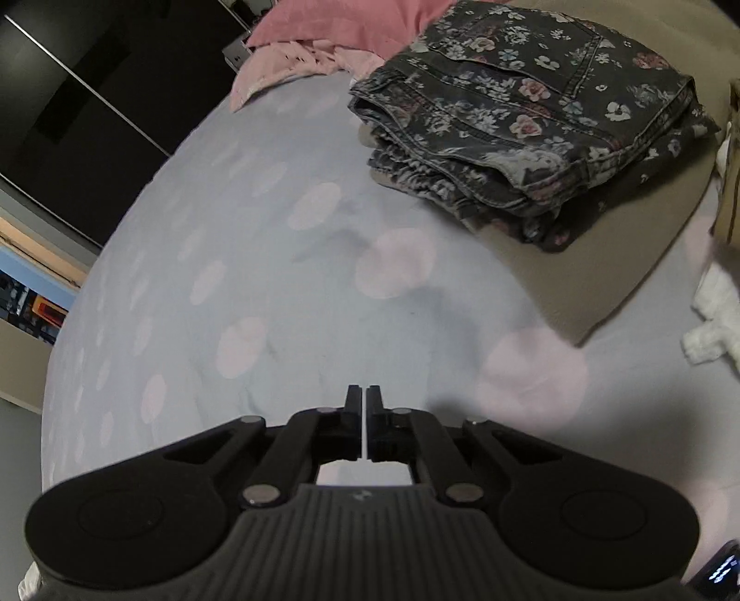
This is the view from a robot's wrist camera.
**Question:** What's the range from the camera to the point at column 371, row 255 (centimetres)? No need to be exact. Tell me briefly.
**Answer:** Estimated at 31 cm.

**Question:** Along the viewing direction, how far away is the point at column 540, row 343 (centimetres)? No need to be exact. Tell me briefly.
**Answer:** Somewhere near 20 cm.

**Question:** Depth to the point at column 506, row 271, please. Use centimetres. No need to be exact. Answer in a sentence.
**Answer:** The camera is 23 cm from the point at column 506, row 271.

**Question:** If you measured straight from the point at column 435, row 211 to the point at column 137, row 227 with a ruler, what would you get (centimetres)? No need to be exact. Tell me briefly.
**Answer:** About 93 cm.

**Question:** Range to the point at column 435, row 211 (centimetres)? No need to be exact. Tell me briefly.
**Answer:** Looks like 29 cm.

